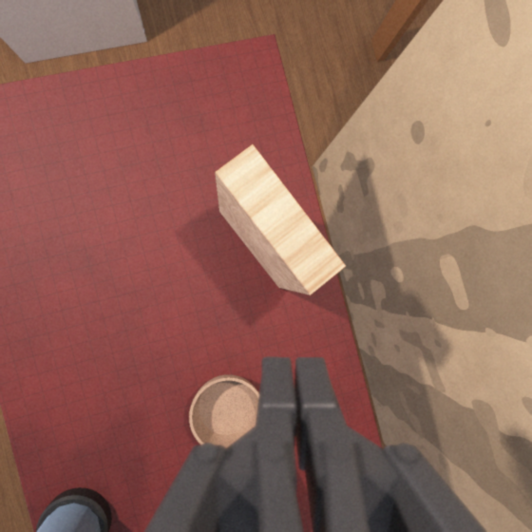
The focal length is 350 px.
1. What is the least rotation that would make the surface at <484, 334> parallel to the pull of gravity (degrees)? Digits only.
0
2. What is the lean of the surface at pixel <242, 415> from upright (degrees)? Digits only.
90
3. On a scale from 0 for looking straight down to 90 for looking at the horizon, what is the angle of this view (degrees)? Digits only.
7
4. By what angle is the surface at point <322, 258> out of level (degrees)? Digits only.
0
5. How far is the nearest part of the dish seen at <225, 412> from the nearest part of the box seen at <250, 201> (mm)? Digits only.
136
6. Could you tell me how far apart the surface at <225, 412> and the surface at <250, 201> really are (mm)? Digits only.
329
